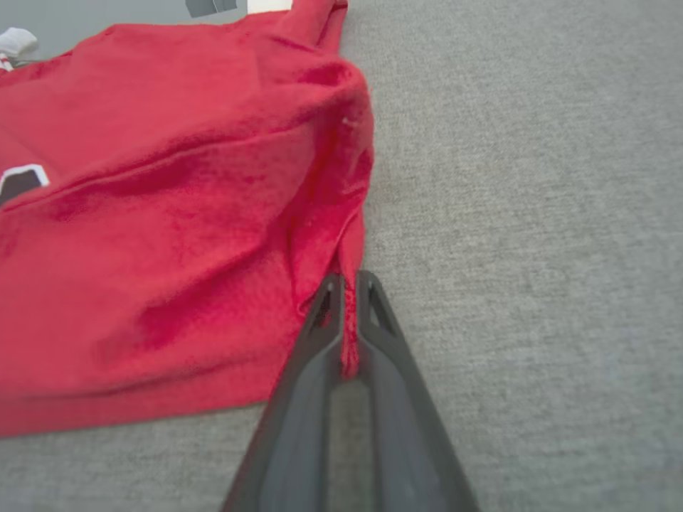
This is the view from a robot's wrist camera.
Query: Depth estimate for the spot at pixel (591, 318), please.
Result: 0.091 meters
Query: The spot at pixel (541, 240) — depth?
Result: 0.104 meters
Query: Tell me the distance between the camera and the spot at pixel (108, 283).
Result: 0.102 meters
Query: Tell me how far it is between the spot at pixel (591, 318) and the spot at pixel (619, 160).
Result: 0.061 meters
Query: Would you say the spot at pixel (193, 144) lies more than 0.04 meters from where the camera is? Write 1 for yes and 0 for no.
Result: 1
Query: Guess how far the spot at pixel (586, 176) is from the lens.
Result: 0.114 meters
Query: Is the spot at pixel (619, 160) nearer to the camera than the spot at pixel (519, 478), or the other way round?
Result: the spot at pixel (519, 478)
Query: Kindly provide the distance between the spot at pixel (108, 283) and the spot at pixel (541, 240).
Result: 0.129 meters
